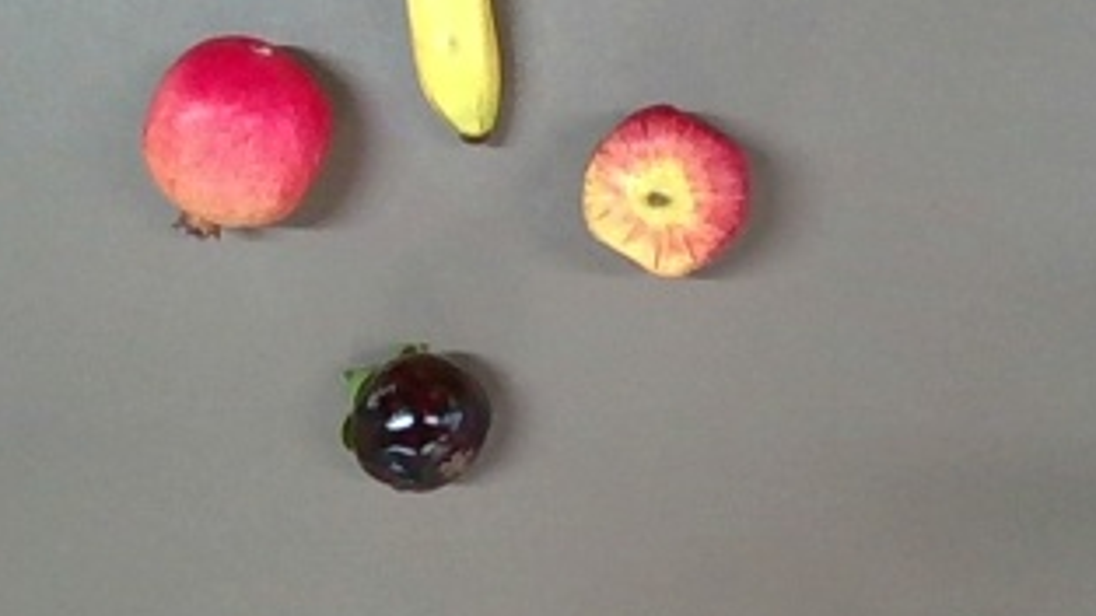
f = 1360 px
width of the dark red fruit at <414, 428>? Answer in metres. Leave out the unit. 0.06
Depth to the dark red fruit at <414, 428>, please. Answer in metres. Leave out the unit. 0.58
